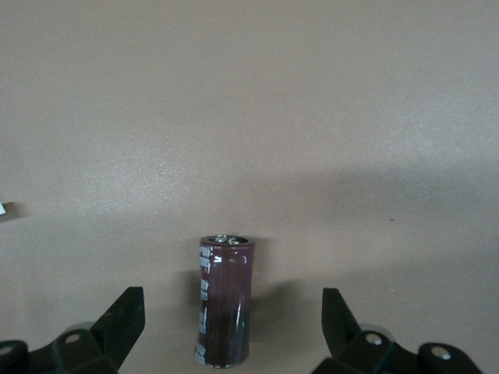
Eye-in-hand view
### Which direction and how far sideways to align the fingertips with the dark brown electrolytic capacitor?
left by 0.3 centimetres

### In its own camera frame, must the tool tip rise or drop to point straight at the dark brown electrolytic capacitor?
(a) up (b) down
a

